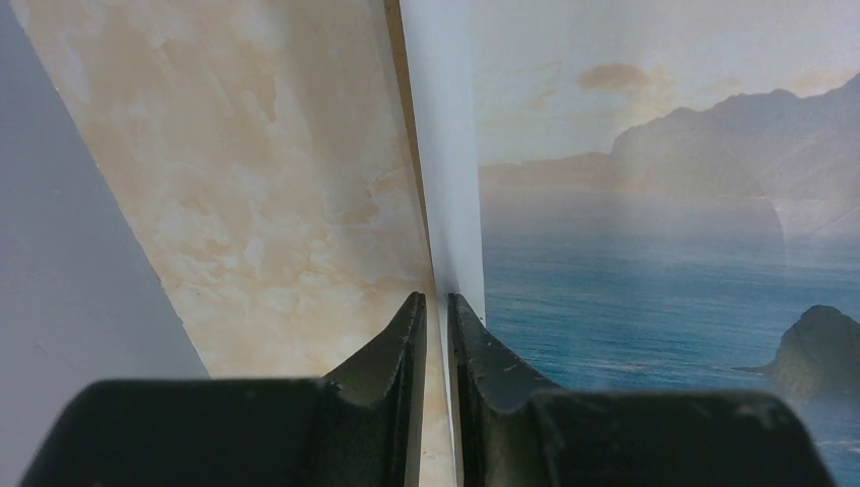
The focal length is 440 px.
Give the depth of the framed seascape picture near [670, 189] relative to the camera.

around 11.7 cm

